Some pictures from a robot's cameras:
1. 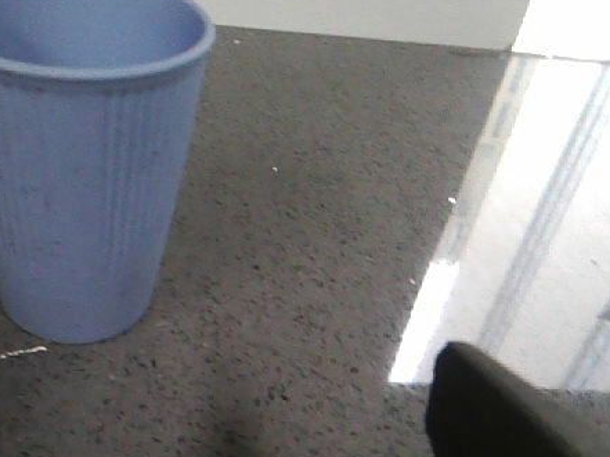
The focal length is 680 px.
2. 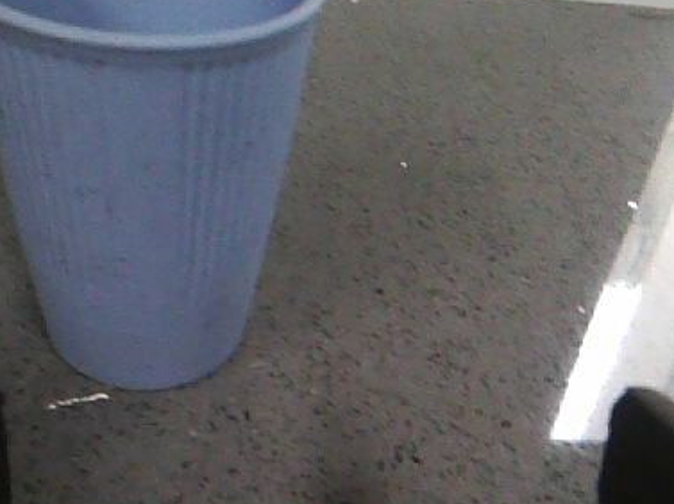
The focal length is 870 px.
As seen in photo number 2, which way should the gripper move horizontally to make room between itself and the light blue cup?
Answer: right
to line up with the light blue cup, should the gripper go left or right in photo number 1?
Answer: left
